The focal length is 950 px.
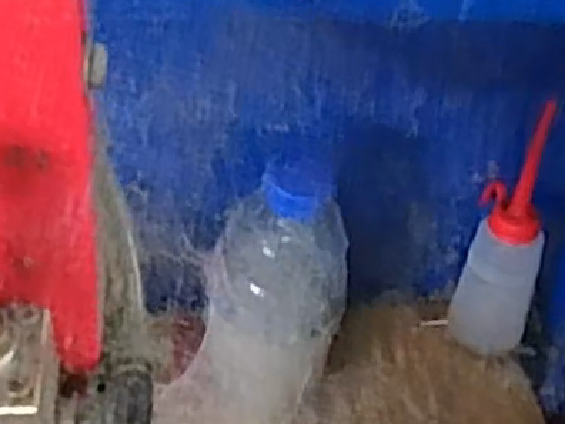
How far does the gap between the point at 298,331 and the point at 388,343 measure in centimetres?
12.5

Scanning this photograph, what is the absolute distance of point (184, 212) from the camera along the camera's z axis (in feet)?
2.085

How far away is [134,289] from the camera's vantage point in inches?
11.60

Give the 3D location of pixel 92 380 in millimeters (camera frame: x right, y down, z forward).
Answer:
(-56, 50, 278)

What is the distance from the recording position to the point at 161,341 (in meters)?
0.667

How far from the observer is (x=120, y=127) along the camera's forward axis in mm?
587

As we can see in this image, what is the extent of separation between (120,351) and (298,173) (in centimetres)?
26.5

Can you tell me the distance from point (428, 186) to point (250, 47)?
0.169 m

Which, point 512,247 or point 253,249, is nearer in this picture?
point 253,249

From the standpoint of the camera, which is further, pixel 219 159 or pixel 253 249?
pixel 219 159

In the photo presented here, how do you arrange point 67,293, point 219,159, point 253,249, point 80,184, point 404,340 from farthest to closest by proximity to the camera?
point 404,340, point 219,159, point 253,249, point 67,293, point 80,184

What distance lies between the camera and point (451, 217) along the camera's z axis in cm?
67.0

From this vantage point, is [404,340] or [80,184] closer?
[80,184]

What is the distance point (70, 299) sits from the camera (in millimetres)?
266

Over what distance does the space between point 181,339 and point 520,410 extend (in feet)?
0.759

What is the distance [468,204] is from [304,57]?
0.170m

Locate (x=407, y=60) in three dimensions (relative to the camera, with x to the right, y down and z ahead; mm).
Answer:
(76, -92, 581)

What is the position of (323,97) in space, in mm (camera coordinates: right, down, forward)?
(25, -72, 594)

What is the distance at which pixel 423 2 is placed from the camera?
42.9 cm

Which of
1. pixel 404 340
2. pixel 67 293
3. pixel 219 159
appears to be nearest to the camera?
pixel 67 293

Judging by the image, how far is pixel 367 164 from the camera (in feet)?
2.083

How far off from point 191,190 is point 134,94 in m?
0.086

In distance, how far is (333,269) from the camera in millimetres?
566
